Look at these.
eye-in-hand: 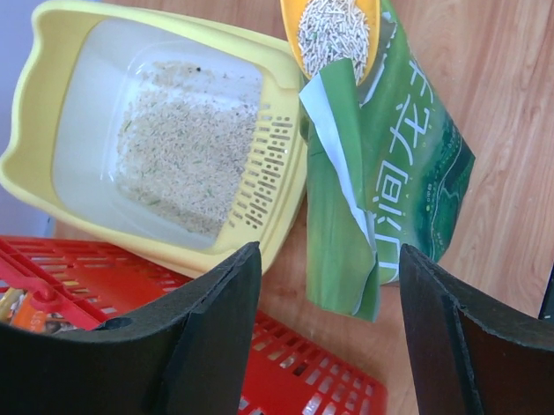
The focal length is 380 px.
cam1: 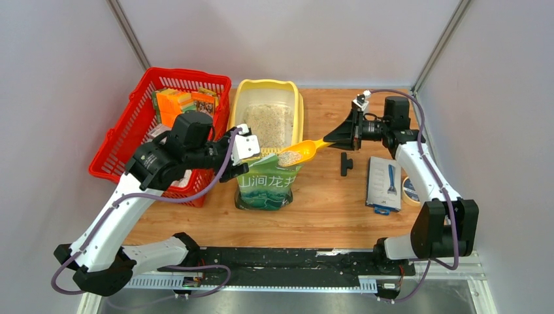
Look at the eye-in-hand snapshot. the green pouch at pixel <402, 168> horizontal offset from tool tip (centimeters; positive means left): -5.1
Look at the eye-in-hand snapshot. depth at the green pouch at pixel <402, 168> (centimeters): 27.6
